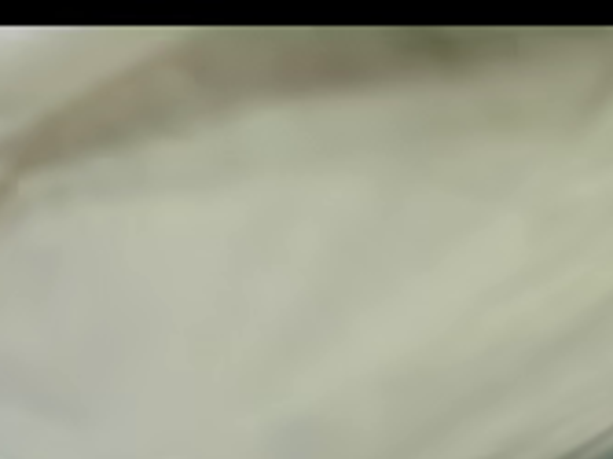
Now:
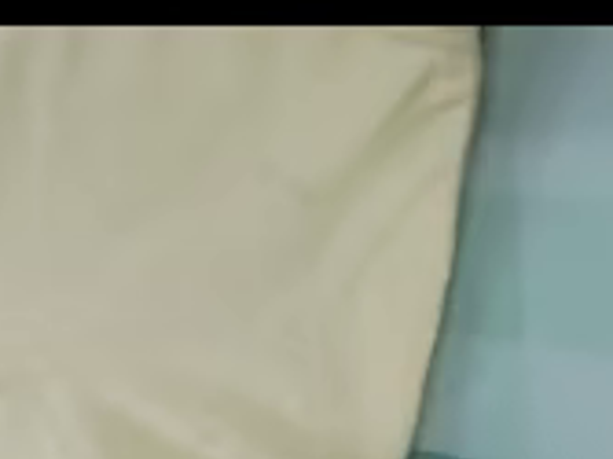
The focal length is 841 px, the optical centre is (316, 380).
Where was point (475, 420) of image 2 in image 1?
out of view
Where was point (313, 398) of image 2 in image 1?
out of view
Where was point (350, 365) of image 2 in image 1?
out of view
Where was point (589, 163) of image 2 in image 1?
out of view
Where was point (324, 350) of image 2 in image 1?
out of view
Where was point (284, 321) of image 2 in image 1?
out of view
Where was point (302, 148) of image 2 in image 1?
out of view
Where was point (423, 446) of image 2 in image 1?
out of view
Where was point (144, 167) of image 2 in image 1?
out of view
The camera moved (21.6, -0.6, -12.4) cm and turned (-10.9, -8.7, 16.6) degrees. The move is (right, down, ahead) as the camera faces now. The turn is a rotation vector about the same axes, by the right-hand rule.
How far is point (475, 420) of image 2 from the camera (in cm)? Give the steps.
In image 1: out of view, so can't triangulate
Depth by eye ≈ 24.5 cm
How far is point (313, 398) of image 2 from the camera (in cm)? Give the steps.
In image 1: out of view, so can't triangulate
Depth by eye ≈ 27.8 cm
